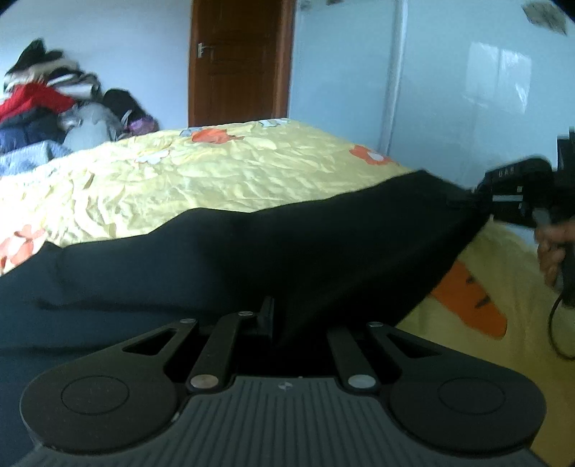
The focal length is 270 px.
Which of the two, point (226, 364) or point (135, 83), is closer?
point (226, 364)

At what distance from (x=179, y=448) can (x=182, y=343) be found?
42 millimetres

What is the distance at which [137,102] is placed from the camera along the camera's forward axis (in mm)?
1838

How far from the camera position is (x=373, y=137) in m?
0.91

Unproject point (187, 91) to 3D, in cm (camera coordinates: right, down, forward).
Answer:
(-87.9, -135.4, 204.0)

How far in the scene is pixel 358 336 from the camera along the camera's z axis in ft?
0.29

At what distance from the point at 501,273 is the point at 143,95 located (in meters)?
2.54

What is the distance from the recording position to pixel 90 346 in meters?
0.12

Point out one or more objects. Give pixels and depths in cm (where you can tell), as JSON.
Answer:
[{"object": "yellow flowered bedspread", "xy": [223, 180], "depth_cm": 34.2}, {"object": "black pants", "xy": [288, 252]}, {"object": "wooden door", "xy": [239, 61], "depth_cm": 206.4}]

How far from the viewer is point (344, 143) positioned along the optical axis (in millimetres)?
518

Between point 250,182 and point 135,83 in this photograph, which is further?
point 135,83

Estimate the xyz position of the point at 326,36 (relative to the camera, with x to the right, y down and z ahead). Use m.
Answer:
(0.193, -0.953, 0.964)

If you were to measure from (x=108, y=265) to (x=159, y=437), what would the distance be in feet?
0.59

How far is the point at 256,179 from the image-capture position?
1.147 ft

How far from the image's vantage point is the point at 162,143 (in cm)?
47.7

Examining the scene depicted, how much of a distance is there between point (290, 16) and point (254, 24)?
3.746 feet

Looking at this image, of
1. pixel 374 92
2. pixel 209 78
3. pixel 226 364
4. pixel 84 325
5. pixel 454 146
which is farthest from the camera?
pixel 209 78

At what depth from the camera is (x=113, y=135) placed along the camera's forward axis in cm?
148.3
